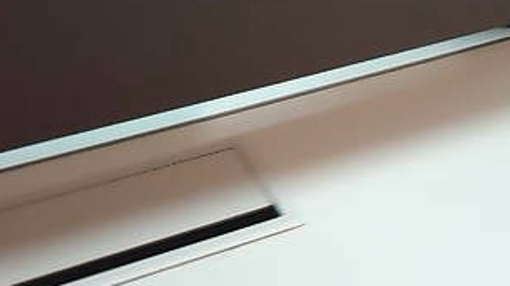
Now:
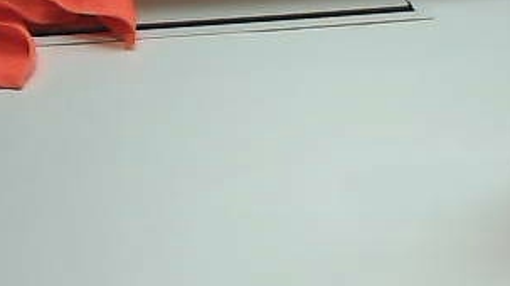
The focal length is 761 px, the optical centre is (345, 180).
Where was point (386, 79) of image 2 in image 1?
out of view
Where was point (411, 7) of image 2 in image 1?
[274, 209]
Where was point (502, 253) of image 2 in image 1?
out of view
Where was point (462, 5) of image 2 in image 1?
[334, 193]
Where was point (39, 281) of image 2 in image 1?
out of view
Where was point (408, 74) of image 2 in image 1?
out of view
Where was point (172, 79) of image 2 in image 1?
out of view
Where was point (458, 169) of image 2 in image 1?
out of view
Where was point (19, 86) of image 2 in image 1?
out of view
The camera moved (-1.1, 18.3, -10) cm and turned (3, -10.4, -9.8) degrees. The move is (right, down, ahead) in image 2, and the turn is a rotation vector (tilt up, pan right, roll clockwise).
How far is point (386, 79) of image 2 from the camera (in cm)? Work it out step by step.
Match in image 1: out of view, so can't triangulate
Estimated depth ≈ 50.4 cm
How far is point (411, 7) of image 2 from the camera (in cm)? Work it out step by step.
Match in image 1: (274, 209)
Lens distortion: small
Without the rotation = (274, 209) rotated by (-3, 10.4, 9.8) degrees = (405, 248)
Disparity in y = 248 − 7 = 241 px
Pixels from centre = 248 − 180 = 68 px
Depth = (focal length × move down − pixels from centre × move ahead) ÷ disparity = (761 × 18.3 − 68 × (-10)) ÷ 241 = (13926.3 − (-680)) ÷ 241 = 14606.3 ÷ 241 = 60.6 cm
